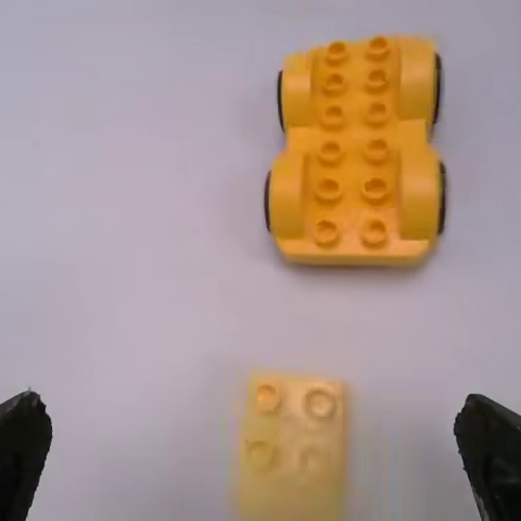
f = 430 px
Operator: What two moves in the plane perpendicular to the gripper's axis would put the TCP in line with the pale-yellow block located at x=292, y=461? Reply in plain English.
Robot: In gripper coordinates, pointing the fingers straight at the pale-yellow block located at x=292, y=461 calls for a shift of 1.2 cm to the right and 3.3 cm down.
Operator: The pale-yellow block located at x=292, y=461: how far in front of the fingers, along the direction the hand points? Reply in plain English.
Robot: For the fingertips to be even with the pale-yellow block located at x=292, y=461, the arm must advance 1.5 cm.
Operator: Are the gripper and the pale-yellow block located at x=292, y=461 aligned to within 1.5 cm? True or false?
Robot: False
